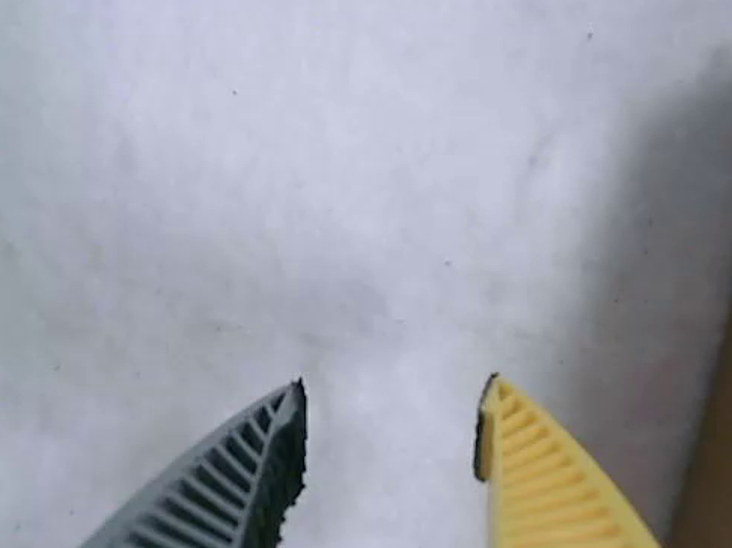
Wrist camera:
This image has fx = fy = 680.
Estimate depth: the spot at pixel 190,402. Use a full sentence.
Answer:
From the lens, the spot at pixel 190,402 is about 15.3 centimeters away.
Where along the depth axis is the spot at pixel 187,321, counting from the camera? Use a full sentence.
Answer:
Along the camera's viewing axis, the spot at pixel 187,321 is 15.4 centimeters out.
I'd like the distance from the camera to the spot at pixel 711,163. Use a full sentence.
Answer:
The camera is separated from the spot at pixel 711,163 by 15.5 centimeters.
Depth to the spot at pixel 341,214, please. Use a full sentence.
Answer:
The spot at pixel 341,214 sits 15.5 centimeters from the camera.
